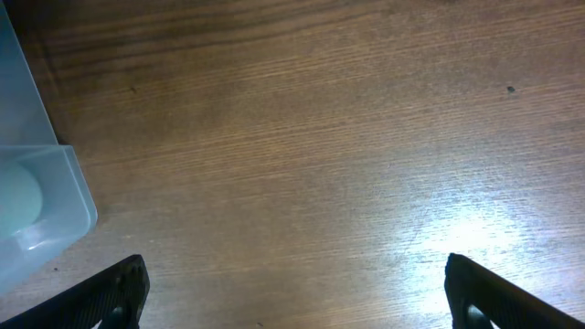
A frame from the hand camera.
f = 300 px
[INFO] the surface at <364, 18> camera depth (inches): 8.5
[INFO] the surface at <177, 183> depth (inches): 9.4
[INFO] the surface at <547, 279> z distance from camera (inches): 9.4
